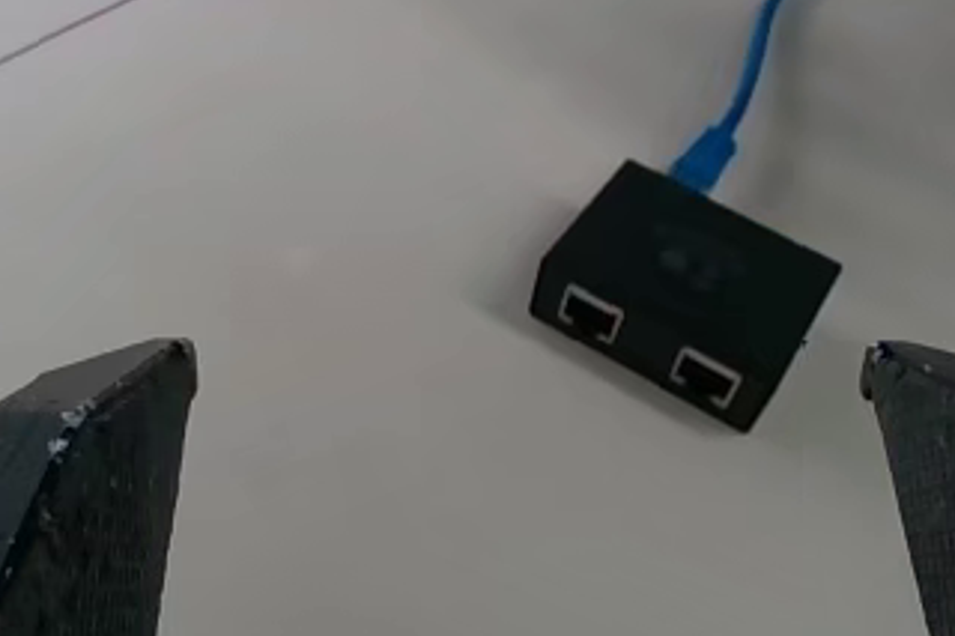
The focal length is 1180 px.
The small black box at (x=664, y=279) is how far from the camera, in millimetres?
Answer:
Along the camera's viewing axis, the small black box at (x=664, y=279) is 236 mm out.
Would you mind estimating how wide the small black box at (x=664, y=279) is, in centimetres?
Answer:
The small black box at (x=664, y=279) is roughly 5.1 cm across.
